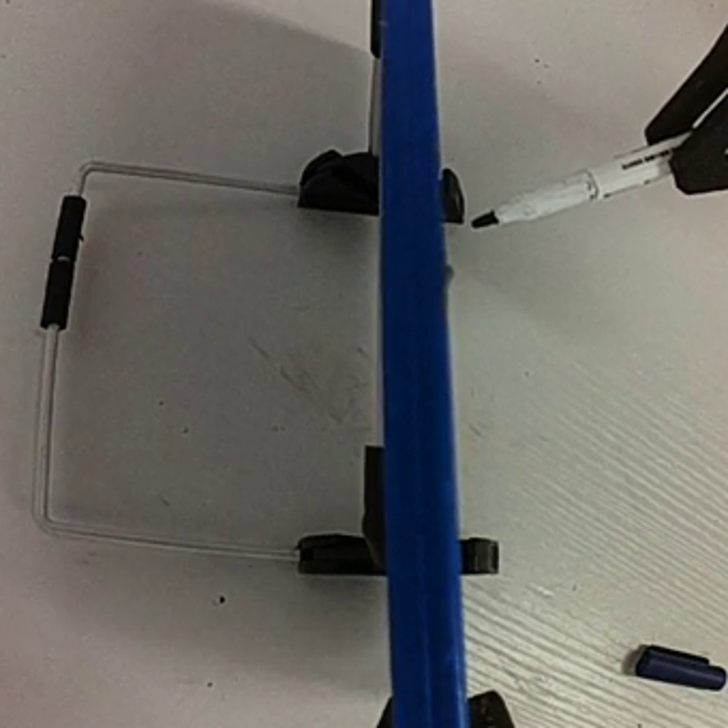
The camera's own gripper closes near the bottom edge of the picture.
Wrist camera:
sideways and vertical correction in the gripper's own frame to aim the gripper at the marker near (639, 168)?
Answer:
Go 2.0in to the right and 1.9in up.
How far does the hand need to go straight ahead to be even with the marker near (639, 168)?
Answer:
5.4in forward.
